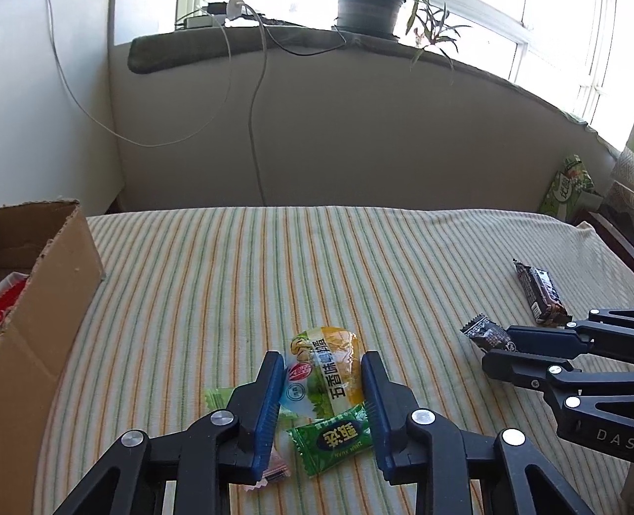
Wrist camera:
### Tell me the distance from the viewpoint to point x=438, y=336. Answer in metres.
0.180 metres.

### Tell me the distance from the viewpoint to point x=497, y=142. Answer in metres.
0.624 metres.

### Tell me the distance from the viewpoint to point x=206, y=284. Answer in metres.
0.194 metres.

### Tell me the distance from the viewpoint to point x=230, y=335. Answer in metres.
0.166 metres.

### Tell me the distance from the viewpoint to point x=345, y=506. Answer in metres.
0.099 metres.

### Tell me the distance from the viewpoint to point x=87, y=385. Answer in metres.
0.123 metres.

